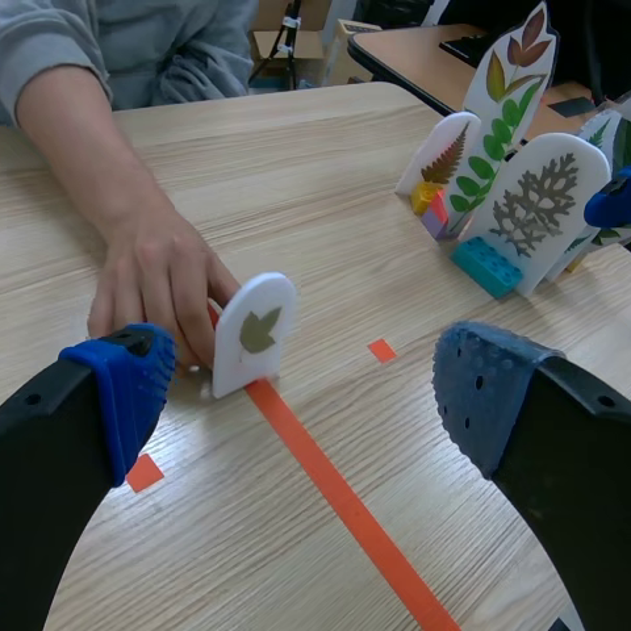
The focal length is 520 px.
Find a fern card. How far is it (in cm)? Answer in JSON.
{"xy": [509, 84], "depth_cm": 47.6}
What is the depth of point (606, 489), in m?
0.08
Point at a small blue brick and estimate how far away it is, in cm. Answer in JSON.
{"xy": [488, 268], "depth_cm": 50.9}
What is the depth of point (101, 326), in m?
0.34
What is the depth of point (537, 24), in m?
0.46
